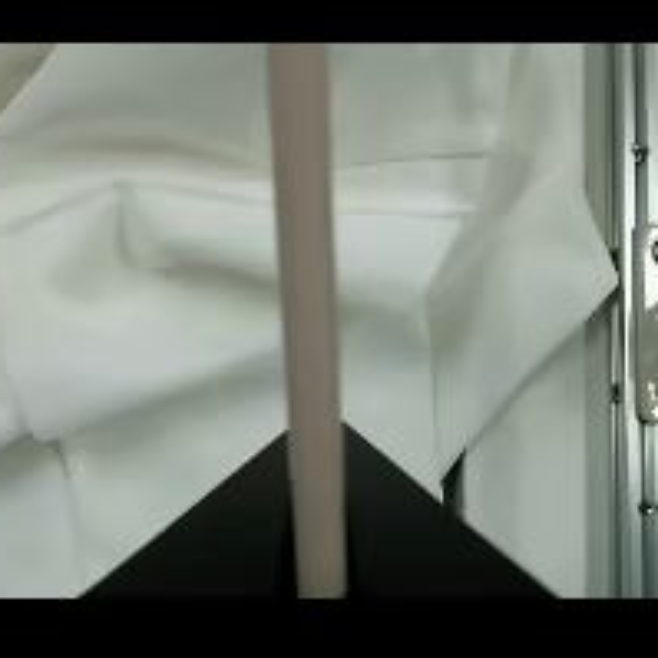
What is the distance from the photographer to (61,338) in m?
0.354

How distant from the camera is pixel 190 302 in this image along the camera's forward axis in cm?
36.6

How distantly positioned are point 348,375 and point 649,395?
0.139 metres

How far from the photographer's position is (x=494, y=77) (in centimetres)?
40.4

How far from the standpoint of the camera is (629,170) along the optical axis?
40.0cm

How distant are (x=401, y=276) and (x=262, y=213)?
0.236 ft

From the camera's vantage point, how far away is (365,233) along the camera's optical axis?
376 mm

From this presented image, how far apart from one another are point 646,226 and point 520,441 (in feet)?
0.397

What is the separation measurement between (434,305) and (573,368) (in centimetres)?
7.5

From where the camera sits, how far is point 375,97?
394 mm

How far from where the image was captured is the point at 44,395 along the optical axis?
13.68 inches

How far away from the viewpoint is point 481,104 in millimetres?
400

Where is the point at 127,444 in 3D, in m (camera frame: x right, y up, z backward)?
(-0.089, -0.051, -0.348)

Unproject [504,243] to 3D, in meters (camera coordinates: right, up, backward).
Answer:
(0.083, 0.041, -0.381)

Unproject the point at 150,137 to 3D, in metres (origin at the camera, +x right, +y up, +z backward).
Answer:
(-0.087, 0.093, -0.383)

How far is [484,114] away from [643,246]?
10.0 centimetres

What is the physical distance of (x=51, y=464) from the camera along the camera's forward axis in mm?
342

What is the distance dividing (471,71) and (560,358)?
0.151 meters
